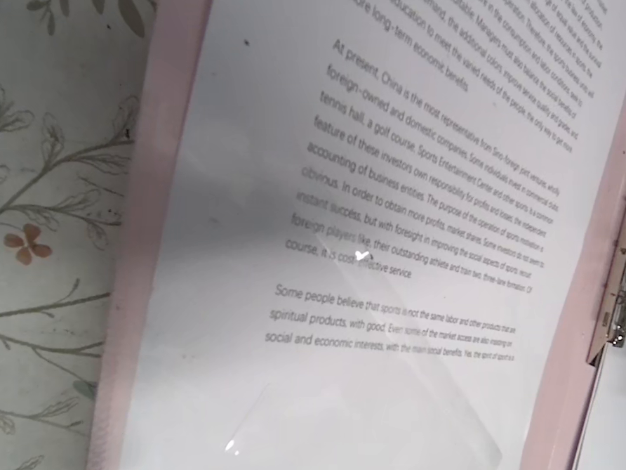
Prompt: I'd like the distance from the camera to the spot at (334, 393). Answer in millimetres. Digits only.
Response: 189

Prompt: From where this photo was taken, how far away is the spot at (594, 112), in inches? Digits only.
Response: 9.4

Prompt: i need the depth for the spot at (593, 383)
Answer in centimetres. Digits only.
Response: 26.1

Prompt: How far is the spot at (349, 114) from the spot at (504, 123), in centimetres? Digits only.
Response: 7.9

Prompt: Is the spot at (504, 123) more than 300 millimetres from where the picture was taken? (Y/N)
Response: N

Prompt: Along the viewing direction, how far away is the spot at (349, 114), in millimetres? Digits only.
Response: 182

